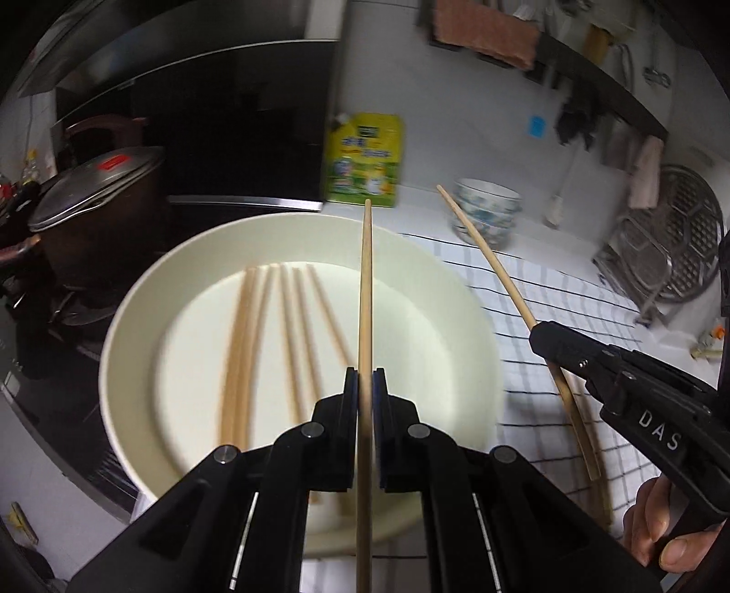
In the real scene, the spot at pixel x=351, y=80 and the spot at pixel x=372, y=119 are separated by 87 millimetres, point to point.
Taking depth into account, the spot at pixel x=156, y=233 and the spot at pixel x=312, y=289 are 193 millimetres apart.
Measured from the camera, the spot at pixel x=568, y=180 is 432 millimetres away.
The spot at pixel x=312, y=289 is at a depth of 281 millimetres.
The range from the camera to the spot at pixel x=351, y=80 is 376 millimetres.
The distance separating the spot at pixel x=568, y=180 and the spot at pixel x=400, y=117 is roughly 376 millimetres.
